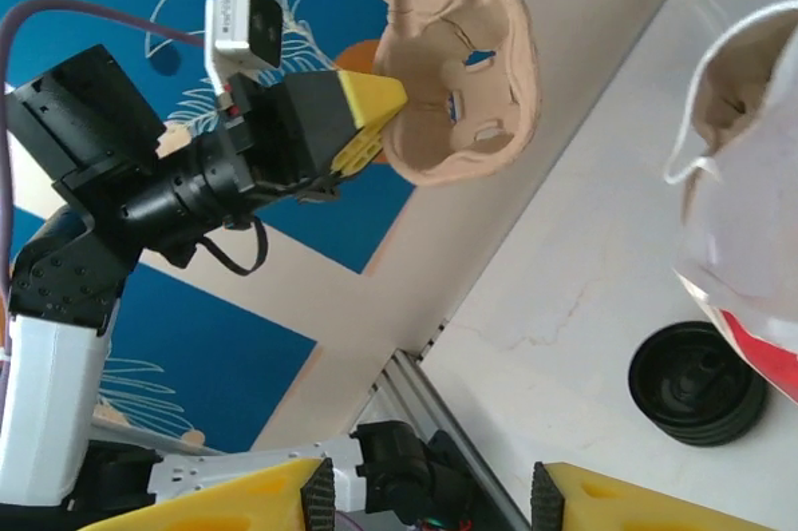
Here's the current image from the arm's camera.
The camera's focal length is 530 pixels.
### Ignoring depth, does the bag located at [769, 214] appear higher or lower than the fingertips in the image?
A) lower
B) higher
B

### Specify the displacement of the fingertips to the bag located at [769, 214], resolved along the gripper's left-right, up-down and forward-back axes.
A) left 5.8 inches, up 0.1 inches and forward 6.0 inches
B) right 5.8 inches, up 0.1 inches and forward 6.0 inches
B

